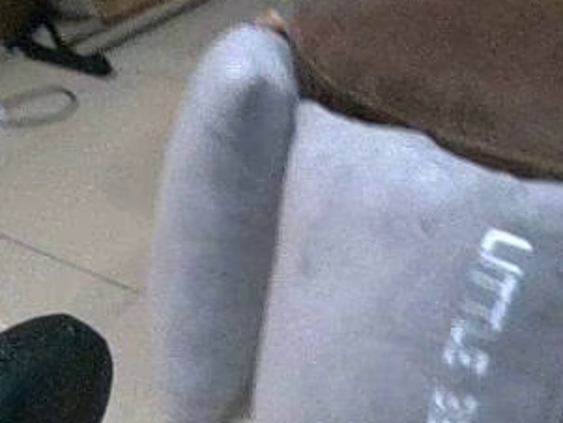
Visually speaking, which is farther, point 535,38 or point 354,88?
point 354,88

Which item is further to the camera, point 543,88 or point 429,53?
point 429,53

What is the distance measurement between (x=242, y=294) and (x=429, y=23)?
1.007 ft

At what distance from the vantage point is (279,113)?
651 millimetres

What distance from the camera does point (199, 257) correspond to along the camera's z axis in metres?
0.727

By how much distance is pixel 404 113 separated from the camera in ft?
1.814

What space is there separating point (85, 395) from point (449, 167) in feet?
1.239

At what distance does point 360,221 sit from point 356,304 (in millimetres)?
50

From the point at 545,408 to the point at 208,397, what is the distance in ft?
1.438

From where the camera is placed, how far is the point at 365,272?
458mm

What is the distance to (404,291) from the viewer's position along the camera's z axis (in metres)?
0.434

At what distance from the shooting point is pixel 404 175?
1.492 ft

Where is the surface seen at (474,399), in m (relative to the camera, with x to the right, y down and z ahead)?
(0.108, 0.105, 0.415)

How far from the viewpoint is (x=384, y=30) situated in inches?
23.19

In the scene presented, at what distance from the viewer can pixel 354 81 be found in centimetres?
59.9

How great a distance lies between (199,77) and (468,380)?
16.19 inches

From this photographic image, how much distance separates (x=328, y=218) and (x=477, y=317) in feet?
0.411

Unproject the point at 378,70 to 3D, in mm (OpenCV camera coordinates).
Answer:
(72, -103, 577)

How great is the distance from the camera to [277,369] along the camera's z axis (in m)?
0.532

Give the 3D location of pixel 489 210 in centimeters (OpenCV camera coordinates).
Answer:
(11.2, 0.0, 41.2)
